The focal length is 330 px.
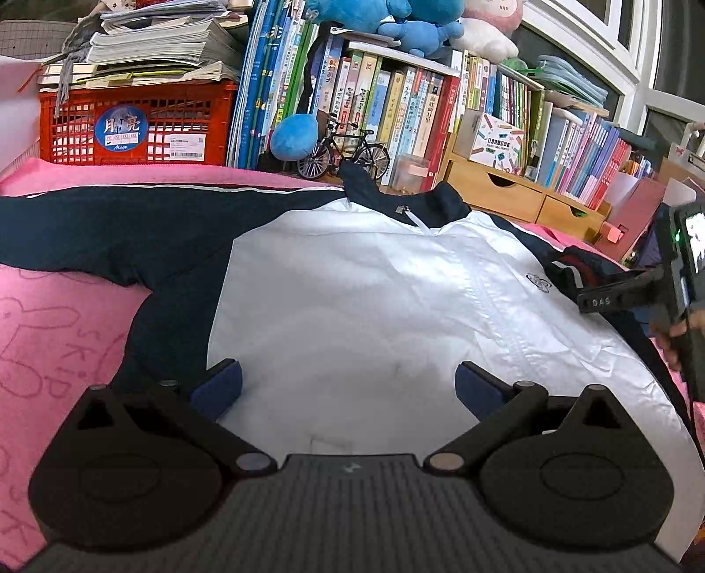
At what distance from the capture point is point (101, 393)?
72mm

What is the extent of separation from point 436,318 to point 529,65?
740 millimetres

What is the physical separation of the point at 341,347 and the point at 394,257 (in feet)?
0.415

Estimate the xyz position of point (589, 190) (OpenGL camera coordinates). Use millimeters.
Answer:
(565, 229, -613)

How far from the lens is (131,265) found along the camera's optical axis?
185 millimetres

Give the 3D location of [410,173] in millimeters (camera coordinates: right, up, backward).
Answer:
(95, 186, -515)

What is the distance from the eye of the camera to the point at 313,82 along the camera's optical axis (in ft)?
1.436

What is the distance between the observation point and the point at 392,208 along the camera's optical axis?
1.336 feet

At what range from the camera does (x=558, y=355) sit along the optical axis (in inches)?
8.01

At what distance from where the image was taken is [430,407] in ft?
0.468

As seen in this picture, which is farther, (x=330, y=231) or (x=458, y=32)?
(x=458, y=32)

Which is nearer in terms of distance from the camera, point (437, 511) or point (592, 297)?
point (437, 511)

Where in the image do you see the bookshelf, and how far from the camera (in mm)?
(396,100), 490 mm

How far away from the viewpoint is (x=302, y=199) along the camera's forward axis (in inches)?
13.52

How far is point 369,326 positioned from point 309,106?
0.411 meters

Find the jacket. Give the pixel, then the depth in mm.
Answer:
(352, 299), 200 mm

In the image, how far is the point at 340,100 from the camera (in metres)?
0.463

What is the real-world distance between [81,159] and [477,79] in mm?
709

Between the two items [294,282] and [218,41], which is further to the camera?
[218,41]
